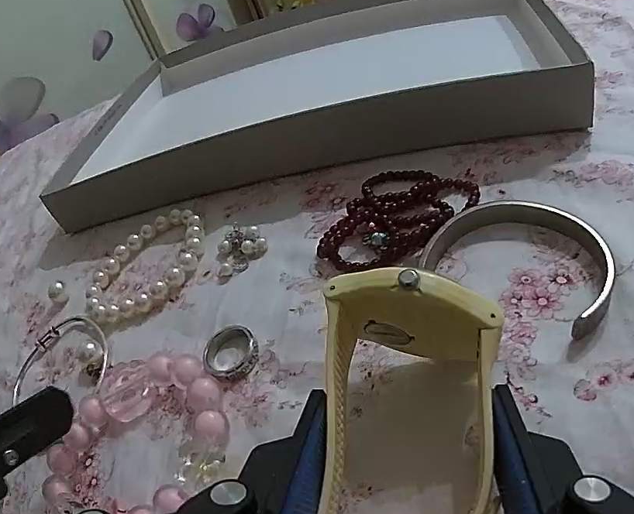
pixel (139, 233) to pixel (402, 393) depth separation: 0.12 m
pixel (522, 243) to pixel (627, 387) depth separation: 0.05 m
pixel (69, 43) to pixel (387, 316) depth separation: 1.02 m
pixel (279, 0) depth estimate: 1.91 m
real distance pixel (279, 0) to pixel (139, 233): 2.00 m
